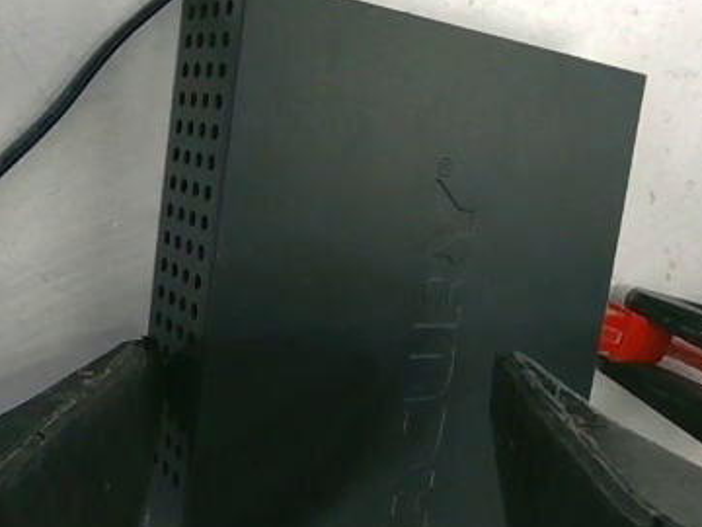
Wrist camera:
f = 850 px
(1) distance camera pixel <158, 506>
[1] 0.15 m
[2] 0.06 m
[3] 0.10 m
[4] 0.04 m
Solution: 1
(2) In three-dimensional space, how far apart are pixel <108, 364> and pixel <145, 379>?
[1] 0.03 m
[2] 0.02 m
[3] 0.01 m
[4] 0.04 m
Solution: 3
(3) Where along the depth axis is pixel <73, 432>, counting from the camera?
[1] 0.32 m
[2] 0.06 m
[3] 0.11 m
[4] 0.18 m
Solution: 3
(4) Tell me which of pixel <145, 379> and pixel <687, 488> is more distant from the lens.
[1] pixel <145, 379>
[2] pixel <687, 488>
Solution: 1
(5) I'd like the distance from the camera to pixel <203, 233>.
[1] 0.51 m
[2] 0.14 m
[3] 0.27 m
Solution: 2
